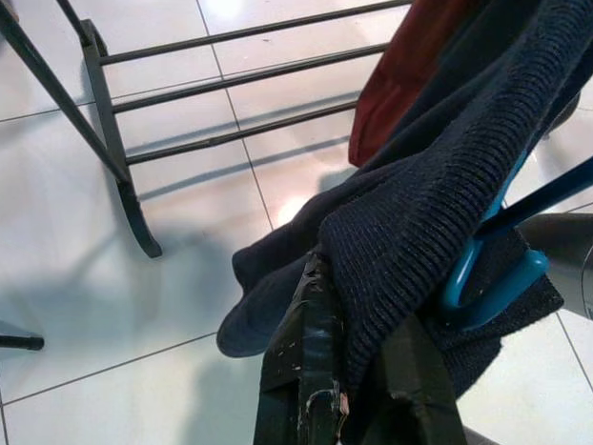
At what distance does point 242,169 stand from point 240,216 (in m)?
0.098

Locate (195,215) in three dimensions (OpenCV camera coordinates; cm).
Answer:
(-18.2, -1.2, 69.7)

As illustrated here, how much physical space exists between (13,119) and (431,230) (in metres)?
0.849

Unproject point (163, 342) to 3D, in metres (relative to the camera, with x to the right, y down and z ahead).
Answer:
(-0.213, 0.192, 0.614)

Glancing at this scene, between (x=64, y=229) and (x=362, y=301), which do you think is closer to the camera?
(x=362, y=301)

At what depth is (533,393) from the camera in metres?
0.729

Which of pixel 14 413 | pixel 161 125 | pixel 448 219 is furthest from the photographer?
pixel 161 125

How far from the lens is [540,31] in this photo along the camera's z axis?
66mm

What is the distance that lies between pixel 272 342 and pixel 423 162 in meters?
0.044

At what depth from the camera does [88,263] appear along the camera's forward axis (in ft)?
2.088

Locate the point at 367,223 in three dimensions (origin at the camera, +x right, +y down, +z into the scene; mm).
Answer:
(14, 0, 77)

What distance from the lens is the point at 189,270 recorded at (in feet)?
2.174

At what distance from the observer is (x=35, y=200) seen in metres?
0.660

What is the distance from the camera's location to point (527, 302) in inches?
3.07

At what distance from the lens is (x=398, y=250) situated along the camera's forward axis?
0.208ft

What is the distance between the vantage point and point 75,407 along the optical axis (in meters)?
0.563

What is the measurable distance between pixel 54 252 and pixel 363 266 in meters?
0.697

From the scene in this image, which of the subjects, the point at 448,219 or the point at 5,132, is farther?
the point at 5,132

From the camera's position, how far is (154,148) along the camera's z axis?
0.741 m

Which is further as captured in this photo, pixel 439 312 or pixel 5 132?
pixel 5 132

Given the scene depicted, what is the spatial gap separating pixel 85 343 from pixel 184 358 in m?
0.156

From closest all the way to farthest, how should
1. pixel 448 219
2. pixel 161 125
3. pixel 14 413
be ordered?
pixel 448 219, pixel 14 413, pixel 161 125

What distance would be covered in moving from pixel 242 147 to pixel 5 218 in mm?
426
